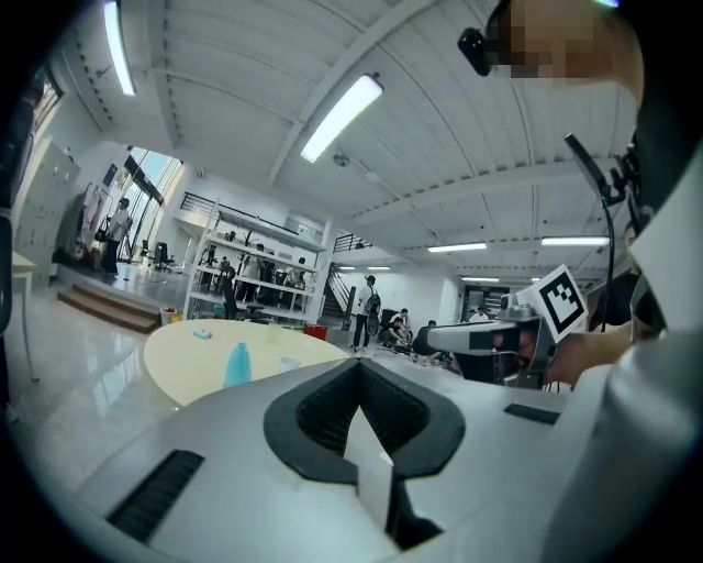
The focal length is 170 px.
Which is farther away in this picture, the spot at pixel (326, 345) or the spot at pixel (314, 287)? the spot at pixel (314, 287)
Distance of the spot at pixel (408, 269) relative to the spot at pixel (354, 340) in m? 3.2 metres
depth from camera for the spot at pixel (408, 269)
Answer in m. 5.6 metres
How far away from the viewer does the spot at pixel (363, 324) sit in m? 3.5 metres
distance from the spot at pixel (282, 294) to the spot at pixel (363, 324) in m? 2.1 metres
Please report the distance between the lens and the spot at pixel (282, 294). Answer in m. 3.9 metres
